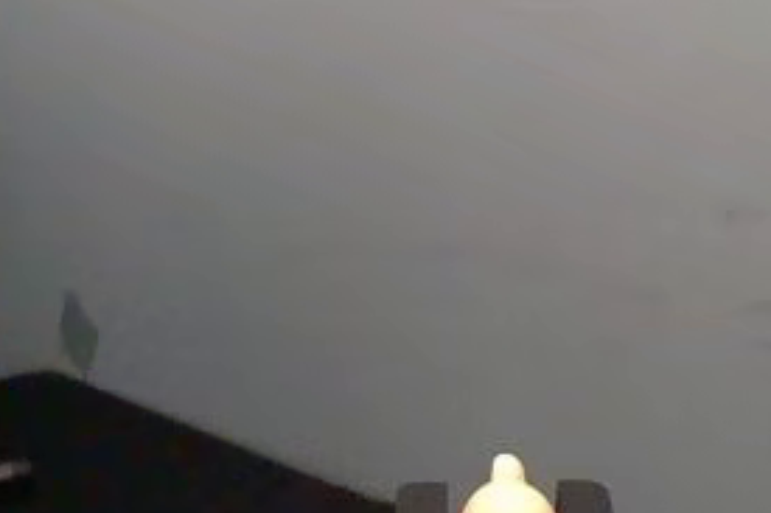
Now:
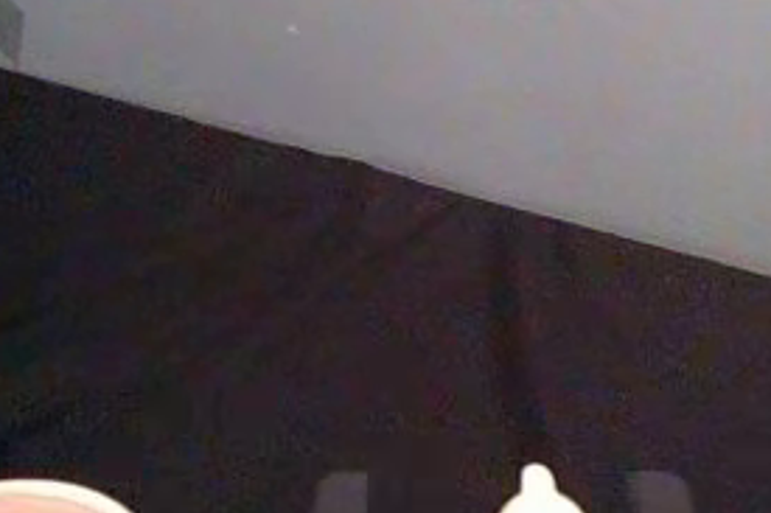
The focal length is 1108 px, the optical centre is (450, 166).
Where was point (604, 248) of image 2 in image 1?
out of view
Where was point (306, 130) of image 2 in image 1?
[357, 473]
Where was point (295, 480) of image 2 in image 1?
out of view
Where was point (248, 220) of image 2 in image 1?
out of view
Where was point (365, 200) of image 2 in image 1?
out of view
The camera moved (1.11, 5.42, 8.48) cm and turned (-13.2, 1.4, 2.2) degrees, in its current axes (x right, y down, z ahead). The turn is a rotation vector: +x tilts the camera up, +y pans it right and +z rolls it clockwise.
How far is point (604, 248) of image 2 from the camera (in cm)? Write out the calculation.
In image 1: out of view, so can't triangulate
Depth ≈ 50.5 cm
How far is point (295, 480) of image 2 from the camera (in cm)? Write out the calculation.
In image 1: out of view, so can't triangulate
Depth ≈ 41.0 cm
